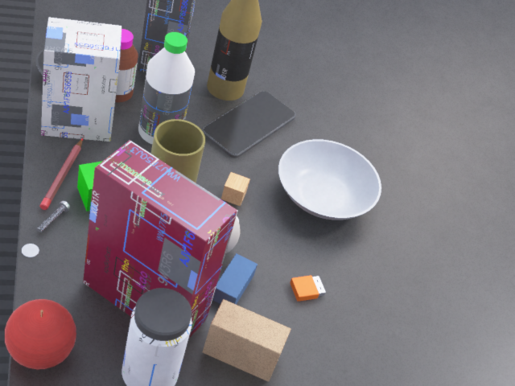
quick q: the point at <83, 211> under 1.7 metres from the cam? Write 1 for yes and 0 for no.
1
Distance of the point at <80, 232> from the lens? I need it in m. Just the number.
1.17
What distance is there between the phone seen at <249, 124> and the box seen at <154, 233>? I need it in m. Just the number.
0.43
